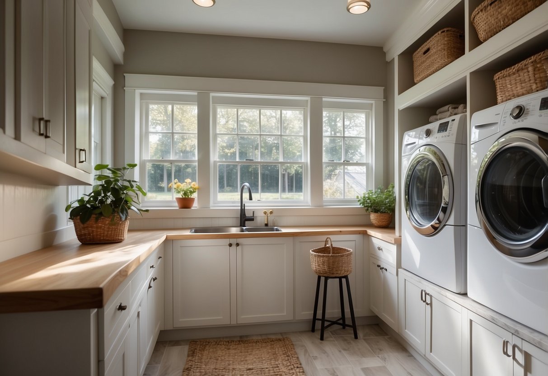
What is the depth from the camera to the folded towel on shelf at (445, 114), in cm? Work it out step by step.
Edges: (429, 118), (466, 107)
Real size parallel to the image plane ≈ 26.9 cm
Size in the image = √((466 - 429)² + (118 - 107)²) = 39 px
Focal length ≈ 320 px
Depth = focal length × real size / size in the image = 320 × 26.9 / 39 = 220.7 cm
